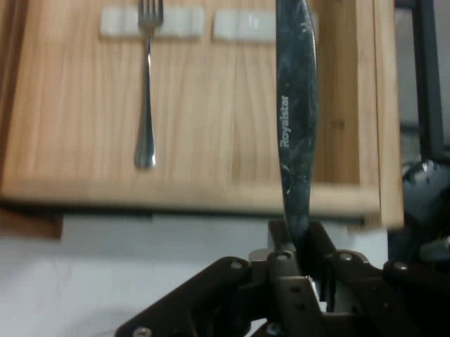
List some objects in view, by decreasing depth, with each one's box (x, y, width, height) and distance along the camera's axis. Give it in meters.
- silver fork: [135, 0, 29, 168]; 0.468 m
- wooden drawer: [0, 0, 403, 227]; 0.451 m

